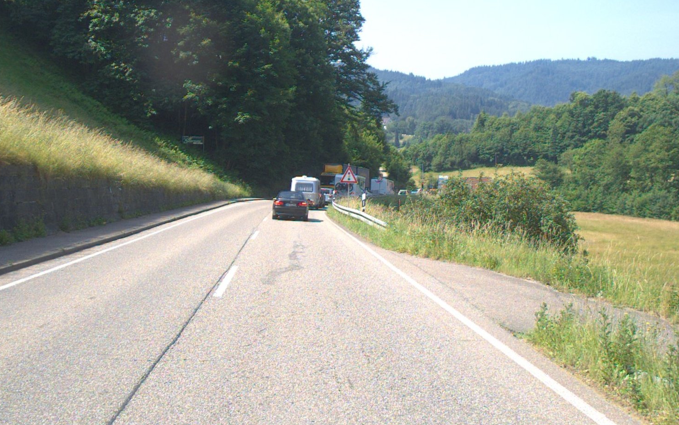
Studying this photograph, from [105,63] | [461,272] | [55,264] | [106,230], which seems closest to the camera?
[55,264]

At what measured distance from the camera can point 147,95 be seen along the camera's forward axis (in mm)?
68978

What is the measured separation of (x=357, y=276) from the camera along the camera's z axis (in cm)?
1330

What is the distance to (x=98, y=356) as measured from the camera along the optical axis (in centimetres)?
653

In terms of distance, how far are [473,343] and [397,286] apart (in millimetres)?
4287

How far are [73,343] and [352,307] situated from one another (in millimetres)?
3827

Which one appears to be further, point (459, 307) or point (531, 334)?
point (459, 307)

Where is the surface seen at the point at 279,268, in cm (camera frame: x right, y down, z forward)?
(-115, 101, 1414)

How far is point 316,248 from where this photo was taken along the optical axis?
62.3ft

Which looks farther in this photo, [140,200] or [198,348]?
[140,200]

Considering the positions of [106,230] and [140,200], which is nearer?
[106,230]

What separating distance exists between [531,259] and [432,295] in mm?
5414

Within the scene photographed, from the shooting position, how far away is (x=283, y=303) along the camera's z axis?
32.5 ft

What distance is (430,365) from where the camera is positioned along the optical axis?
6.71 m

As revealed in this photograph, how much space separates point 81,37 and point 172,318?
65.5 m

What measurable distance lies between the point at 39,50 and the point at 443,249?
66192 millimetres

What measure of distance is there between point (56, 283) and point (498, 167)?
2144 cm

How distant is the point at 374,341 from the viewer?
25.0ft

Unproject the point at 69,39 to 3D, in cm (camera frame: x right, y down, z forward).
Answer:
(-2517, -1538, 6820)

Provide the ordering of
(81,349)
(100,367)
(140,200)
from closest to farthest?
(100,367) < (81,349) < (140,200)

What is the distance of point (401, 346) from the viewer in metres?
7.47

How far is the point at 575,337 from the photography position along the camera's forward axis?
7.28 m

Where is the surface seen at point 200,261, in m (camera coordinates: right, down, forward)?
(-2.80, 0.94, 14.96)
